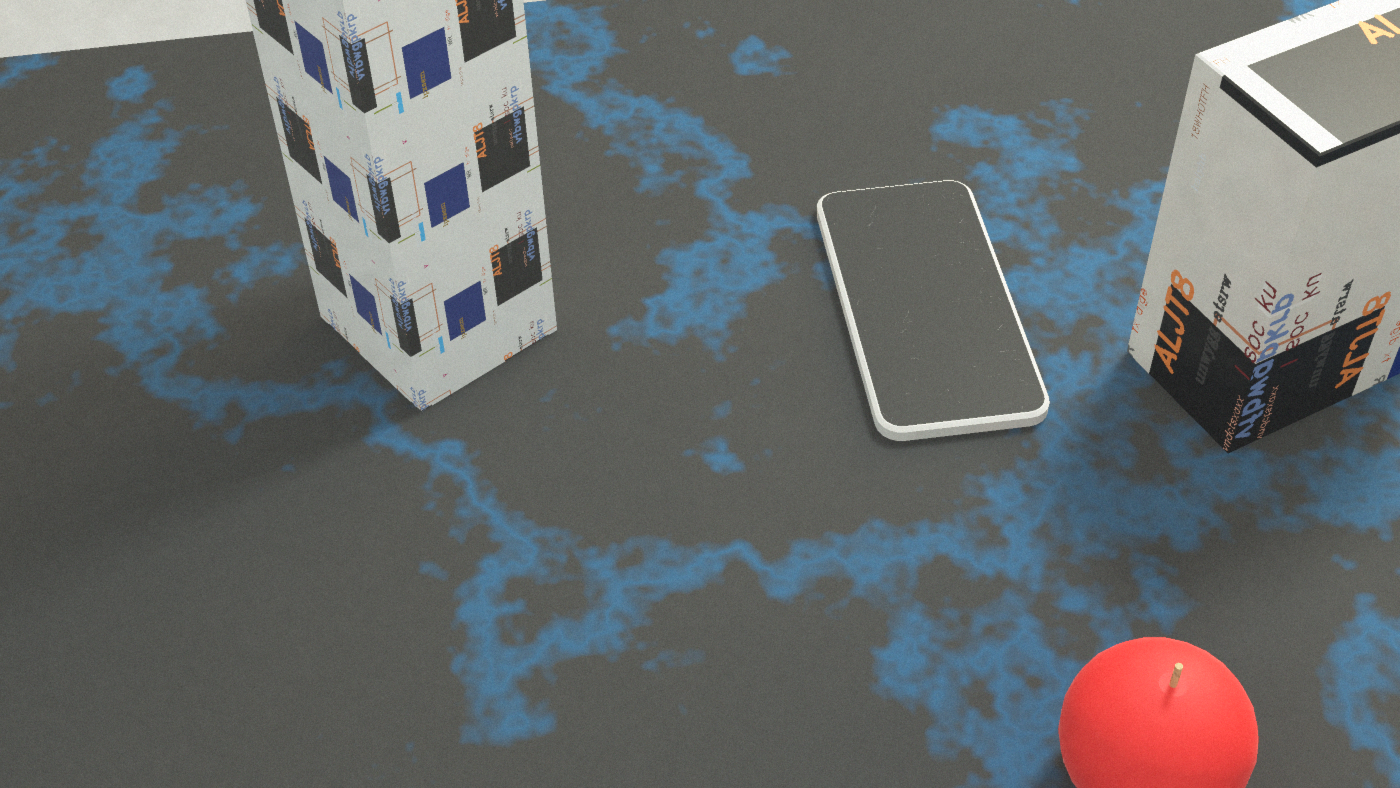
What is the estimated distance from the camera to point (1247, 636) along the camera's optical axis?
64.3cm

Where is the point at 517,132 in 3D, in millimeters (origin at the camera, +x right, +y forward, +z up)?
(-68, 668, 98)

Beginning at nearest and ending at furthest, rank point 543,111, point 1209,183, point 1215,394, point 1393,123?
point 1393,123 → point 1209,183 → point 1215,394 → point 543,111

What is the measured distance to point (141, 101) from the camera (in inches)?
34.01

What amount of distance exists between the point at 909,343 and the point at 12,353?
0.374 metres

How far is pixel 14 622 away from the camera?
0.655 metres

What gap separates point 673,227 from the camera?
797 millimetres

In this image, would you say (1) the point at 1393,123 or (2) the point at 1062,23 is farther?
(2) the point at 1062,23

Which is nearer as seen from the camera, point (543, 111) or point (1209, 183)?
point (1209, 183)

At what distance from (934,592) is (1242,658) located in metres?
0.111

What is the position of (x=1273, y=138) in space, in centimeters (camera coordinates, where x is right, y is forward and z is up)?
(19.5, 60.9, 8.7)

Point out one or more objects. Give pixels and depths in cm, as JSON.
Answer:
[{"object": "phone", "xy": [929, 312], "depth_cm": 74.6}]

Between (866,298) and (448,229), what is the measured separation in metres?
0.184

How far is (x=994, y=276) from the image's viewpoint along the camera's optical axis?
2.495 ft

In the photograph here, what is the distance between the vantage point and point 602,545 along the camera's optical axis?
2.216ft

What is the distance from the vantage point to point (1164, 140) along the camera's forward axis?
833mm

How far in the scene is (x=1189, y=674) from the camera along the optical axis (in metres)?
0.564

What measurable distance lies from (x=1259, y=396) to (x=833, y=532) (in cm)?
17.1
